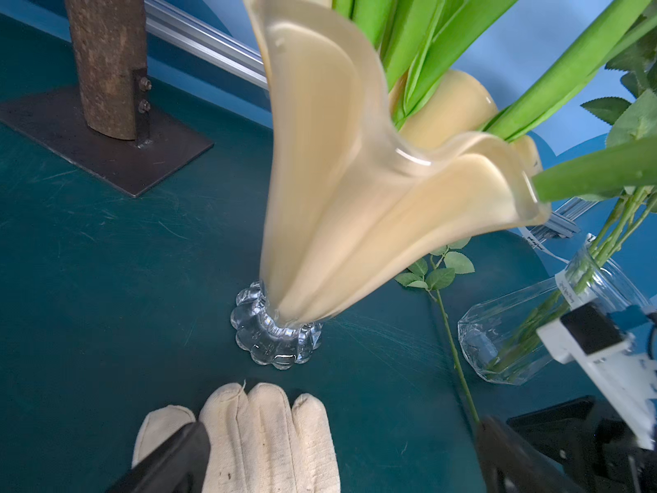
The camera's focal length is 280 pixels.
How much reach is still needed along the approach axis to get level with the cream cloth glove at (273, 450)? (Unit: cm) 6
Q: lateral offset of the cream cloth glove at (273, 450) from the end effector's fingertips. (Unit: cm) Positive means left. 5
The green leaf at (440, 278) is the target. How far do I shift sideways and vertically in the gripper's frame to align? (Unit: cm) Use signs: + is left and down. (-14, 11)
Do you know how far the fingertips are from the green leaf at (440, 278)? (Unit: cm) 34
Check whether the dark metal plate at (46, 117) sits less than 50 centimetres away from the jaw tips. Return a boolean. True
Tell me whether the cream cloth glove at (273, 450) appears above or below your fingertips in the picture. Below
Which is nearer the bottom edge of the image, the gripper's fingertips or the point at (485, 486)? The point at (485, 486)
